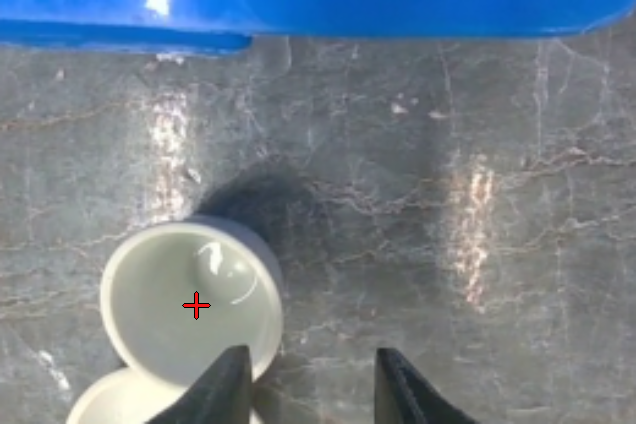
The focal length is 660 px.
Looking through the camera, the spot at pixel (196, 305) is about one hundred ninety-two millimetres away.
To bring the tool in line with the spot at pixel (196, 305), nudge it left.
